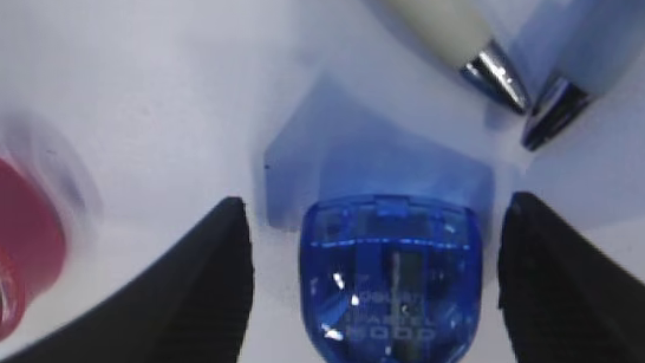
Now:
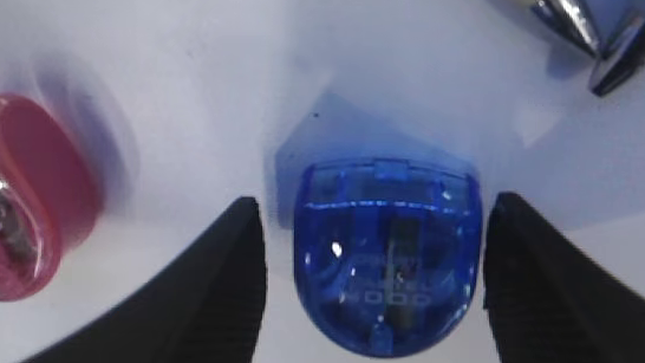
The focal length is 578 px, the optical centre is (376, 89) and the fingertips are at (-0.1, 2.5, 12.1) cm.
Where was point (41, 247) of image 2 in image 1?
[6, 298]
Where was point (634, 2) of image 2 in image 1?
[558, 65]
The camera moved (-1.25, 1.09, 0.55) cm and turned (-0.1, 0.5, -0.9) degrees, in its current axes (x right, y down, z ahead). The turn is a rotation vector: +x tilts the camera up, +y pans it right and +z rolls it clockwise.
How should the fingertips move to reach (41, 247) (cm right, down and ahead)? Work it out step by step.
In image 1: (6, 298)
Lens distortion: small
Corrected for the turn = (6, 298) rotated by (0.1, -0.5, 0.9) degrees = (-4, 292)
Disparity in x = -4 - 41 = -45 px
Pixels from centre = -4 - 376 = -380 px
Depth = (focal length × move right - pixels from centre × move ahead) / disparity = (578 × (-1.25) - (-380) × 0.55) / (-45) = (-722.5 - (-209)) / (-45) = -513.5 / (-45) = 11.4 cm
Right of the camera = (x - centre x) × depth / focal length = (41 - 376) × 11.4 / 578 = -6.6 cm
Down from the camera = (y - centre y) × depth / focal length = (247 - 89) × 11.4 / 578 = 3.1 cm
From the fingertips = (right, down, depth) - fingertips = (-6.6, 3.1, 11.4) - (-0.1, 2.5, 12.1) = (-6.5, 0.6, -0.7) cm
Is that point where the fingertips would close? no
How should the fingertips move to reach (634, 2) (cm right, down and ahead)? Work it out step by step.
In image 1: (558, 65)
Lens distortion: small
Corrected for the turn = (558, 65) rotated by (0.1, -0.5, 0.9) degrees = (553, 67)
Disparity in x = 553 - 634 = -81 px
Pixels from centre = 553 - 376 = 177 px
Depth = (focal length × move right - pixels from centre × move ahead) / disparity = (578 × (-1.25) - 177 × 0.55) / (-81) = (-722.5 - 97.35) / (-81) = -819.85 / (-81) = 10.1 cm
Right of the camera = (x - centre x) × depth / focal length = (634 - 376) × 10.1 / 578 = 4.5 cm
Down from the camera = (y - centre y) × depth / focal length = (2 - 89) × 10.1 / 578 = -1.5 cm
From the fingertips = (right, down, depth) - fingertips = (4.5, -1.5, 10.1) - (-0.1, 2.5, 12.1) = (4.6, -4.0, -2.0) cm
Is that point where the fingertips would close? no
